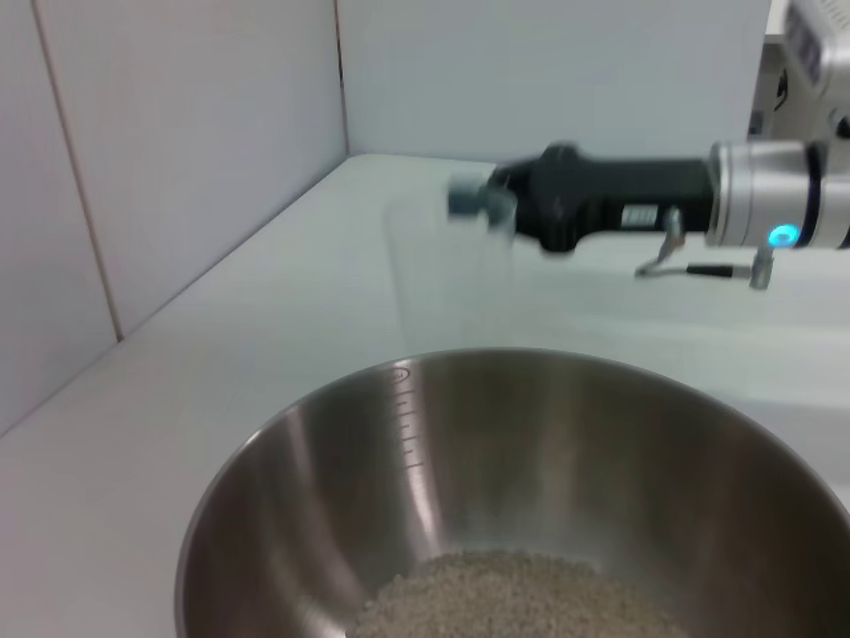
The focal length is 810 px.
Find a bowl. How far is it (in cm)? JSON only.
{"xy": [334, 451], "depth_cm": 34.4}
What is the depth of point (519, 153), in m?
0.81
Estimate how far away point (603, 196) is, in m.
0.42
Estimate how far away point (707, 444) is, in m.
0.34
